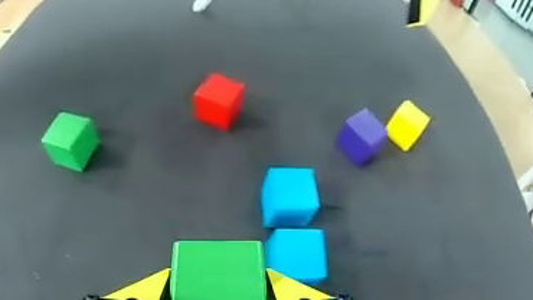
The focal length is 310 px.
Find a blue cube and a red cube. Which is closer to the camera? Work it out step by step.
Blue cube: pixel (288, 188), depth ≈ 19.0 cm
Red cube: pixel (218, 97), depth ≈ 23.2 cm
Compare the depths: 19.0 < 23.2
Answer: blue cube
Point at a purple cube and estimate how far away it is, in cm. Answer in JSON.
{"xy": [362, 136], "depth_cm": 22.4}
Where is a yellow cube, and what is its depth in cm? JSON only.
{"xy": [408, 123], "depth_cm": 24.2}
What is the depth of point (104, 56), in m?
0.297
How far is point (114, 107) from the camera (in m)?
0.256
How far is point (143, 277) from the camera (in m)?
0.178
